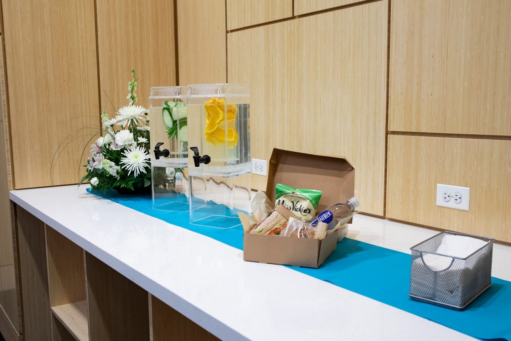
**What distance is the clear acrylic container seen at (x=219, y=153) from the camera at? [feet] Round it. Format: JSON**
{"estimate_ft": 8}

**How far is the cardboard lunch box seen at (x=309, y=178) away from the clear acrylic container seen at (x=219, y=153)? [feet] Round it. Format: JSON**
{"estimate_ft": 1}

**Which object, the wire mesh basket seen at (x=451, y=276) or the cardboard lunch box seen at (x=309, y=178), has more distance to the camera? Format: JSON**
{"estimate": "cardboard lunch box"}

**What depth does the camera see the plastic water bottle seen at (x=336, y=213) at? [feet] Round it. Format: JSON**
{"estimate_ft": 8}

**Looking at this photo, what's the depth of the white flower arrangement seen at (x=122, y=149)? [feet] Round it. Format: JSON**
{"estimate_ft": 10}

